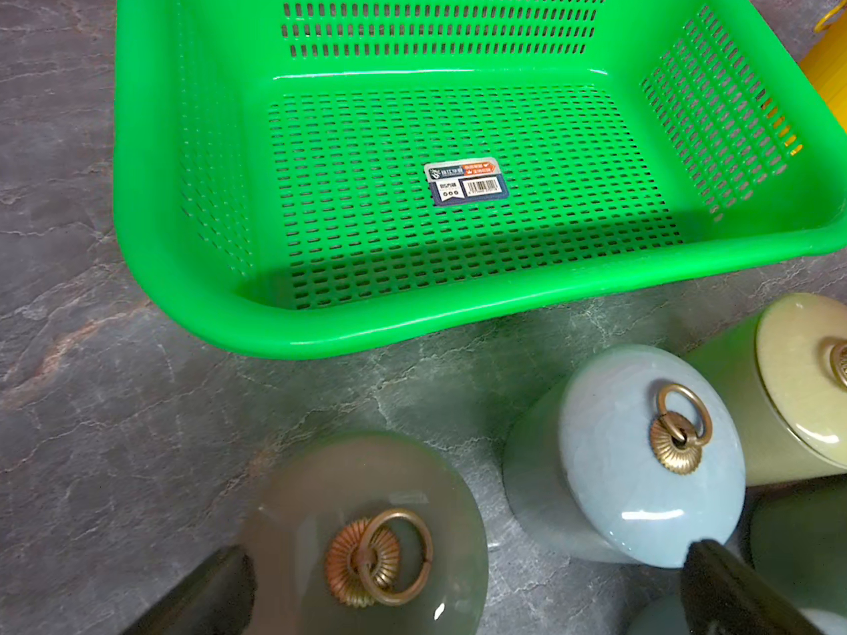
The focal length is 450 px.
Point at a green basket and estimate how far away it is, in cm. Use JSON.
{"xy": [336, 53], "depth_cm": 32.1}
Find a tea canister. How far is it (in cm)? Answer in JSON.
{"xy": [803, 370], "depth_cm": 20.0}
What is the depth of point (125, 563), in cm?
19.5
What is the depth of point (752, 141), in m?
0.306
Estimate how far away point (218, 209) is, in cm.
21.5
